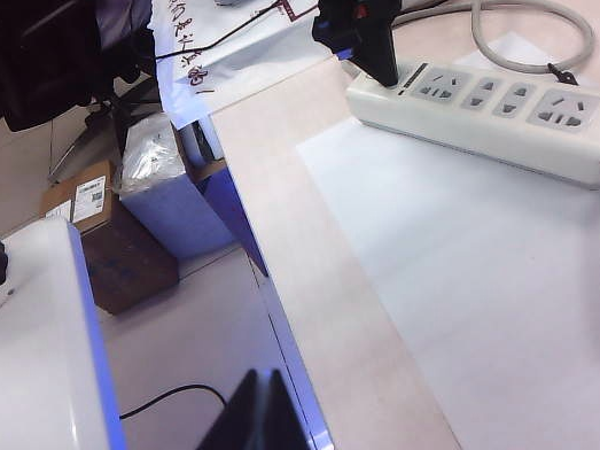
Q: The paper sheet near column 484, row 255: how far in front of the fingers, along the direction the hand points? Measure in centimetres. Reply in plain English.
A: The remaining forward travel before the fingers are even with the paper sheet near column 484, row 255 is 18.5 cm.
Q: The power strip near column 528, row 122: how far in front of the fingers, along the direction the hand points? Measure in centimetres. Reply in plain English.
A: The remaining forward travel before the fingers are even with the power strip near column 528, row 122 is 23.9 cm.
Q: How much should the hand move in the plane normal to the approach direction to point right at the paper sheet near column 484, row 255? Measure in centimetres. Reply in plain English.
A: The alignment correction needed for the paper sheet near column 484, row 255 in the gripper's own frame is 11.0 cm right and 12.7 cm down.
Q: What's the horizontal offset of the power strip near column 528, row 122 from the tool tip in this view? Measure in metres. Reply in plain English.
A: The sideways correction needed to align the end effector with the power strip near column 528, row 122 is 0.140 m right.
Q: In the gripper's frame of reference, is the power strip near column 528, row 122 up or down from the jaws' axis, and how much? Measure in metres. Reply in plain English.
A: The TCP, moving up or down in the end effector's frame to center on the power strip near column 528, row 122, needs to go 0.064 m down.
